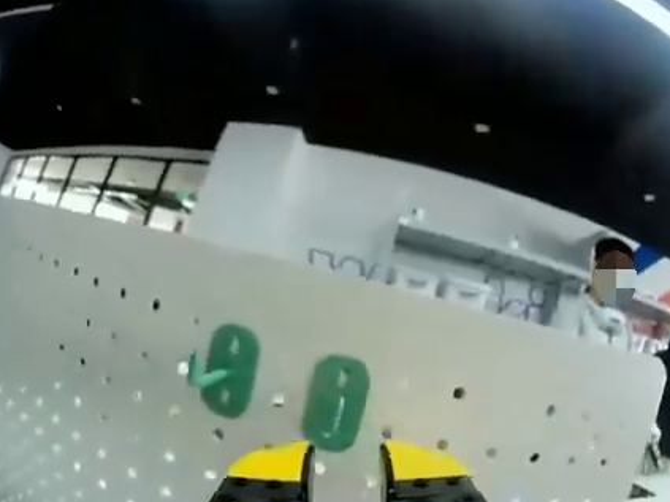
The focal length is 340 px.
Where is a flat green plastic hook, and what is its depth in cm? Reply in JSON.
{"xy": [336, 401], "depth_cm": 14.4}
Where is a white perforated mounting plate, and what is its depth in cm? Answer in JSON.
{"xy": [72, 371], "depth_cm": 15.7}
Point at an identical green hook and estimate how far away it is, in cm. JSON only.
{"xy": [217, 376], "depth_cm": 14.6}
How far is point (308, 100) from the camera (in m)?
2.319
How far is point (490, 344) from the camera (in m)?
0.142
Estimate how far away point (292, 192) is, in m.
2.669
